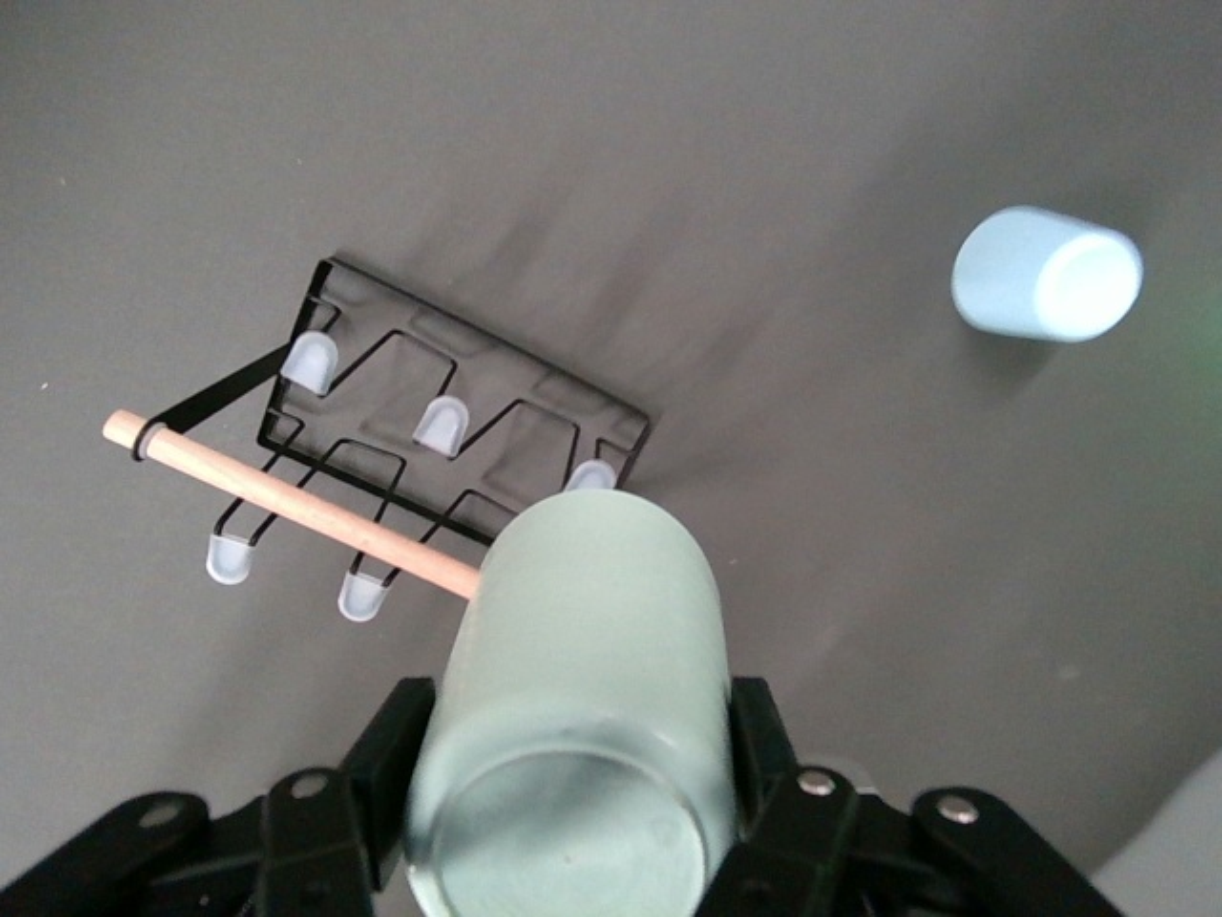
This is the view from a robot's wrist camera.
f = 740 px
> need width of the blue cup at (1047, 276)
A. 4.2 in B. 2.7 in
B
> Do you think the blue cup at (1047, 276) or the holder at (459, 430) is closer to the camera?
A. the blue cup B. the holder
B
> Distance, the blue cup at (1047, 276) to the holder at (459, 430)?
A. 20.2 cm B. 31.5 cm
B
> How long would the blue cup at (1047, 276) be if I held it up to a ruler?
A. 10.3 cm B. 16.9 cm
A
